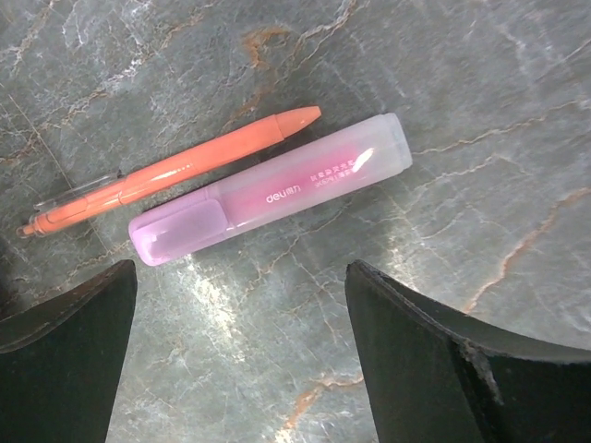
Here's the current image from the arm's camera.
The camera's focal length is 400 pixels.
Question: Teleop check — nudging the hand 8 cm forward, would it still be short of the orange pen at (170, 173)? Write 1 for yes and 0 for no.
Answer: 0

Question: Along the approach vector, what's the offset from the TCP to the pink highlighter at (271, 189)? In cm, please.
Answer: About 2.6 cm, forward only.

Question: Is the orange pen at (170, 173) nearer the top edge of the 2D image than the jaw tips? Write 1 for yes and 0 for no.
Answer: 1.

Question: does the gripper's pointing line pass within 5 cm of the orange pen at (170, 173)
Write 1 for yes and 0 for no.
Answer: 1

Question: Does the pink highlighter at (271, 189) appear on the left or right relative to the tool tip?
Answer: Right, that's it.

